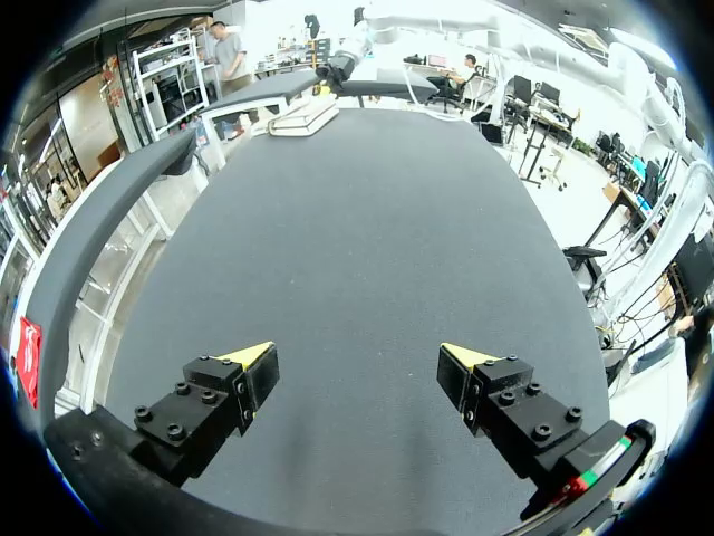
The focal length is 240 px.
[request] The surface at (x=335, y=304) and the surface at (x=523, y=158): which of them is farther from the lens?
[reply] the surface at (x=523, y=158)
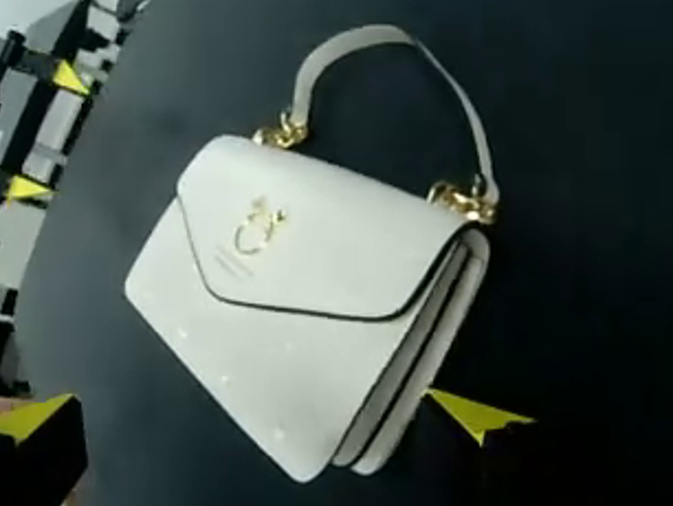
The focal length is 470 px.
[request] The surface at (x=625, y=300) and the surface at (x=122, y=282): which of them is farther from the lens?
[reply] the surface at (x=122, y=282)
